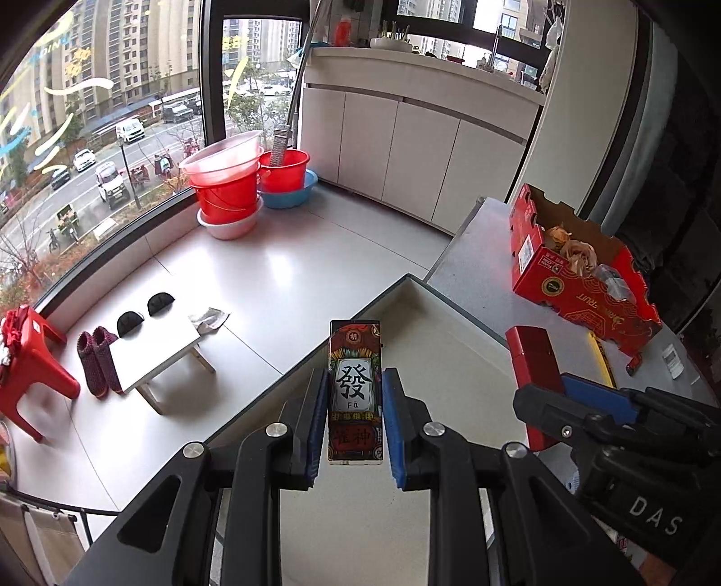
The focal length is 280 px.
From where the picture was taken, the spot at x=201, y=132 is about 101.5 centimetres away.
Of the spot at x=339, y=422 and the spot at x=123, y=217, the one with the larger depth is the spot at x=123, y=217.
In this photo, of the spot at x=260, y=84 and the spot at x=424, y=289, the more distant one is the spot at x=260, y=84.
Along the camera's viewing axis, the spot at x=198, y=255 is 110.1 centimetres out.
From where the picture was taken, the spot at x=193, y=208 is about 115.4 centimetres away.
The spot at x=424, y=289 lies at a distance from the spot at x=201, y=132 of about 139.4 centimetres.
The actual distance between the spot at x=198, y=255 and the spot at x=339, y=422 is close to 124.6 centimetres.
